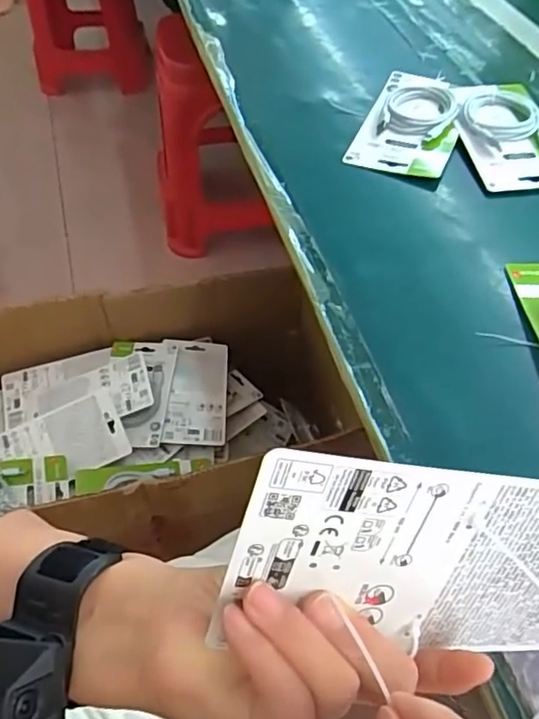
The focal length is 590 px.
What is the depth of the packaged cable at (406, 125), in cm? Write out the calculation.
Edges: (365, 118), (457, 138)
Real size ≈ 10.0 cm
Size in the image = √((457 - 365)² + (138 - 118)²) = 94 px
Distance = focal length × real size / size in the image = 590 × 10.0 / 94 = 62.8 cm
